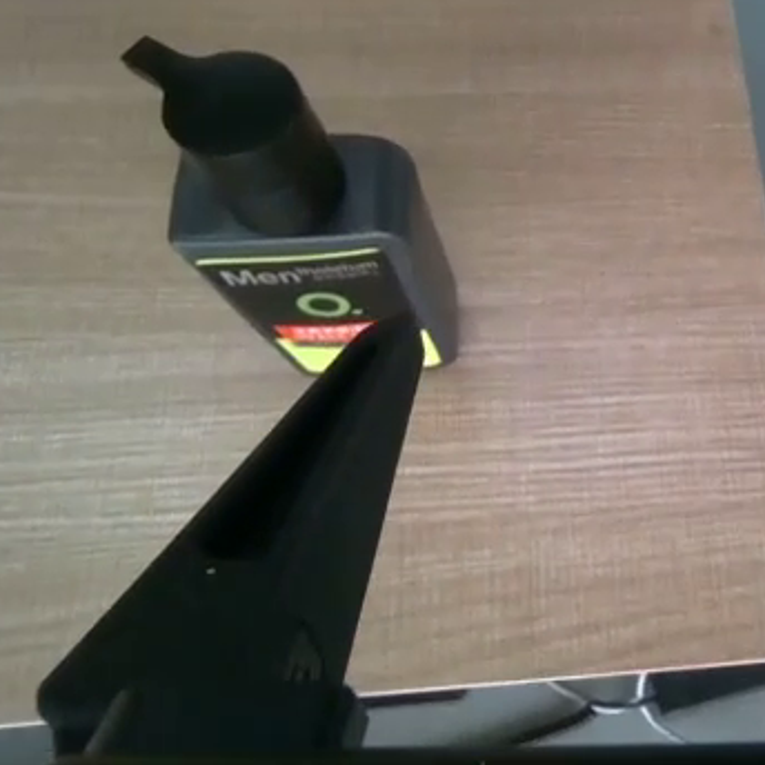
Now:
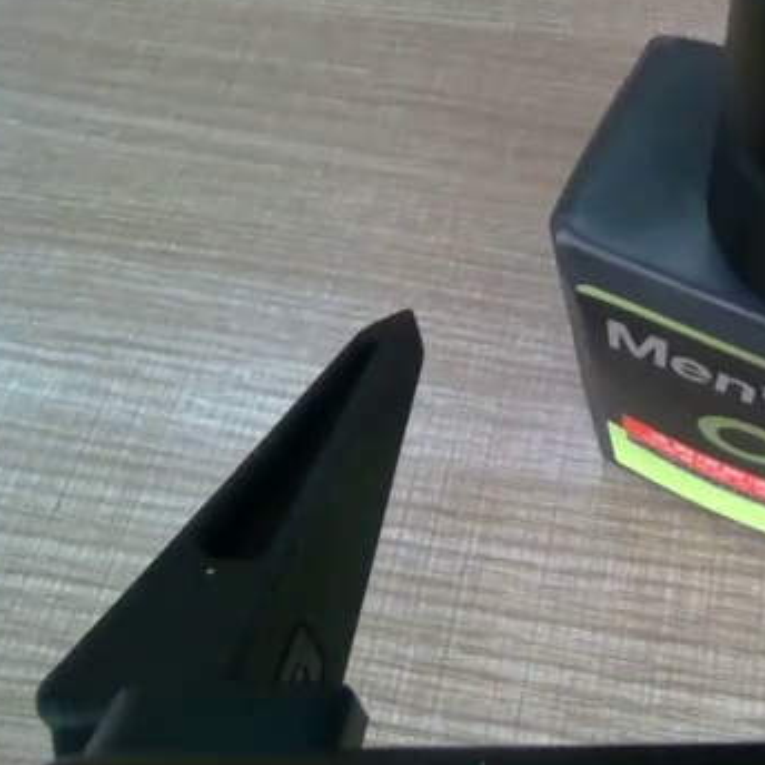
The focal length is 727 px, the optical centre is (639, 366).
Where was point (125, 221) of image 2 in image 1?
out of view
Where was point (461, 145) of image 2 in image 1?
[172, 182]
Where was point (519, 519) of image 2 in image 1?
[237, 399]
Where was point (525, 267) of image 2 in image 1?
hidden
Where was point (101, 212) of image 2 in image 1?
out of view
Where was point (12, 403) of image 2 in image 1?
out of view
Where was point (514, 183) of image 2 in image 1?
hidden
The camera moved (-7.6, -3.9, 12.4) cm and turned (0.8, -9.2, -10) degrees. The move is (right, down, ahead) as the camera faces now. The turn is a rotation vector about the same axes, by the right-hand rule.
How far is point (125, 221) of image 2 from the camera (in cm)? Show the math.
In image 1: out of view, so can't triangulate
Depth ≈ 18.3 cm
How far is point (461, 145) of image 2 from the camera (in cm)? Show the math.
In image 1: (172, 182)
Lens distortion: small
Without the rotation = (172, 182) rotated by (-0.8, 9.2, 10) degrees = (357, 145)
Shift in x = 357 - 461 = -104 px
Pixels from centre = 357 - 639 = -282 px
Depth = (focal length × move right - pixels from centre × move ahead) / shift = (727 × (-7.6) - (-282) × 12.4) / (-104) = (-5525.2 - (-3496.8)) / (-104) = -2028.4 / (-104) = 19.5 cm
